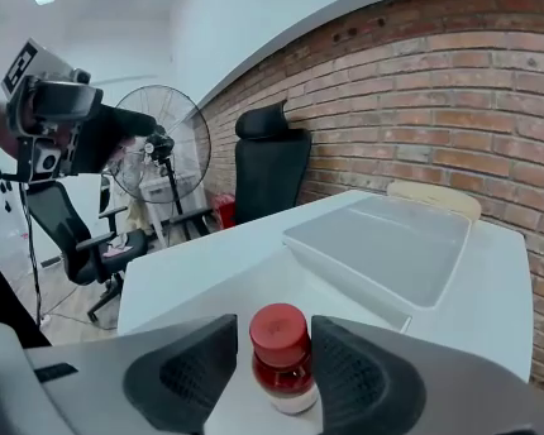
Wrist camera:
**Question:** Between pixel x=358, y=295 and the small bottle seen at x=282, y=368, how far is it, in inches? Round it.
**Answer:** ~5 inches

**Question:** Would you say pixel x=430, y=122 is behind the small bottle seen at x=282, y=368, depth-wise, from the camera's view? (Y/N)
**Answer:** Y

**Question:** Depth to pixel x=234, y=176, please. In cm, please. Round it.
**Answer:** ~175 centimeters

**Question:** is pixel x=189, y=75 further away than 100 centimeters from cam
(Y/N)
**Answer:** Y

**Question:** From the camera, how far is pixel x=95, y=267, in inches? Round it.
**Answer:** ~34 inches

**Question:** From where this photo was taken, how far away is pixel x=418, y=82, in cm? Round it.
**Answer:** ~45 centimeters

